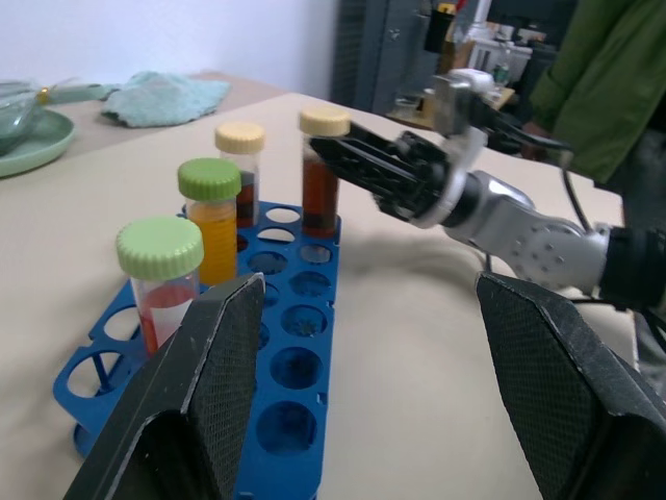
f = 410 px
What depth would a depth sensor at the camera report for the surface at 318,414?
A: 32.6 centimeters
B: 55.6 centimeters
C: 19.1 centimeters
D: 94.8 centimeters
C: 19.1 centimeters

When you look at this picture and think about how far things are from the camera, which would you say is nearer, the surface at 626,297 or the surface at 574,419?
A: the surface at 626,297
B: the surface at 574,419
B: the surface at 574,419

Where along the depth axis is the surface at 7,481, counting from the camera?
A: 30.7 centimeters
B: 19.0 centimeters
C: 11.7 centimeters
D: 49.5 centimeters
B: 19.0 centimeters

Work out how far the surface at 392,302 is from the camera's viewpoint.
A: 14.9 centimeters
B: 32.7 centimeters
B: 32.7 centimeters

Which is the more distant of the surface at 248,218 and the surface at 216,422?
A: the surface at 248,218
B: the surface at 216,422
A: the surface at 248,218

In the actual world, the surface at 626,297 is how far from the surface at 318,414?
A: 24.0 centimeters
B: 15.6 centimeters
A: 24.0 centimeters

